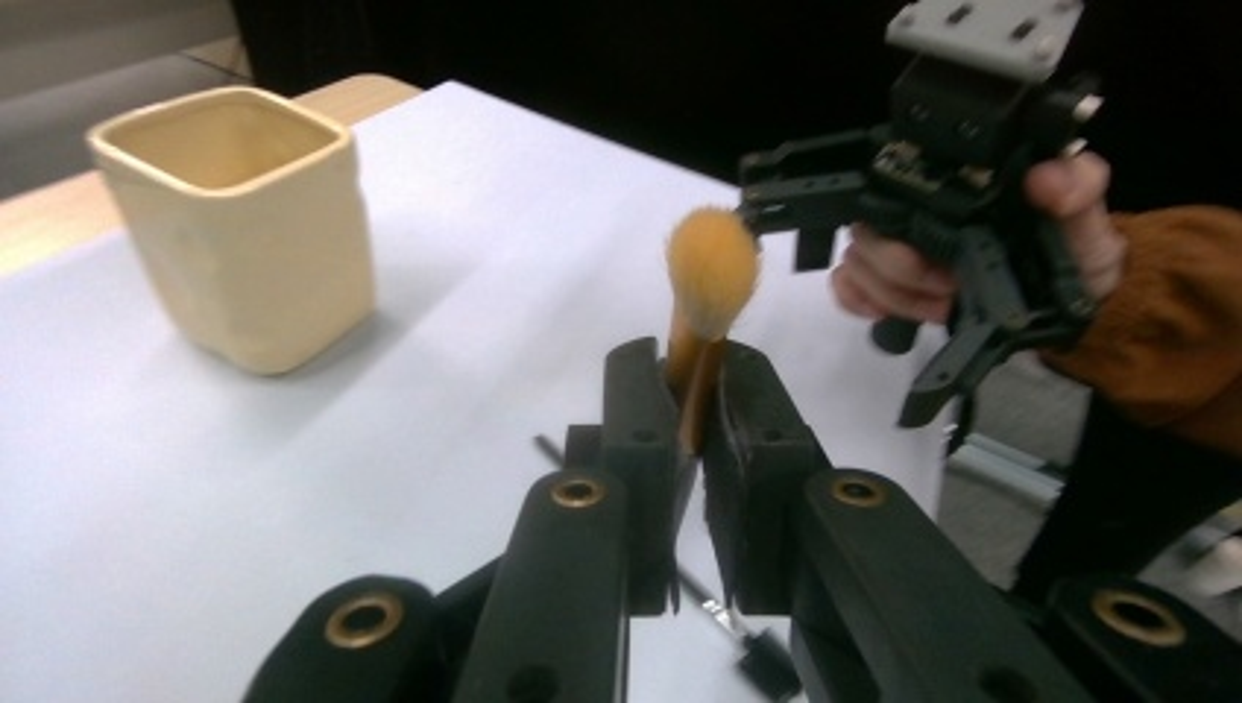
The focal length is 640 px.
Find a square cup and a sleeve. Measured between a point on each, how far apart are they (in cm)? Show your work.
Square cup: at (241, 221), depth ≈ 25.6 cm
Sleeve: at (1173, 320), depth ≈ 27.9 cm
Offset in the image plane ≈ 40.0 cm
Depth offset = 27.9 - 25.6 = 2.3 cm
Distance = √(offset in the image plane² + depth offset²) = √(40.0² + 2.3²) = 40.1 cm
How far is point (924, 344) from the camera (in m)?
0.432
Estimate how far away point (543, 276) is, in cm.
41.8
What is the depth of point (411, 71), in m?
1.184
